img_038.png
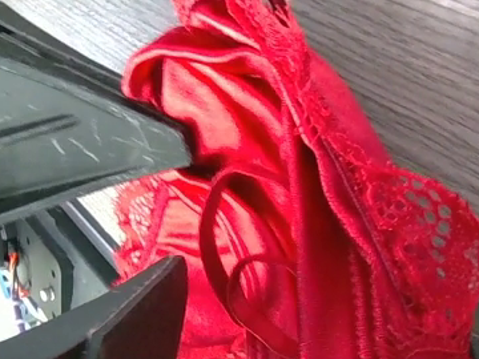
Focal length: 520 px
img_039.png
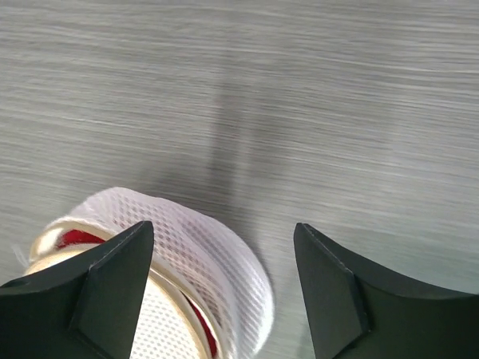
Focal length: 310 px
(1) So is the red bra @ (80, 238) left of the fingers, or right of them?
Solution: Left
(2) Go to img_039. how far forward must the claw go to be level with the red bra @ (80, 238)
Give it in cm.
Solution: Approximately 2.0 centimetres
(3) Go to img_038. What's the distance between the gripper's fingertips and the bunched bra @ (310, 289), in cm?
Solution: Approximately 5.6 centimetres
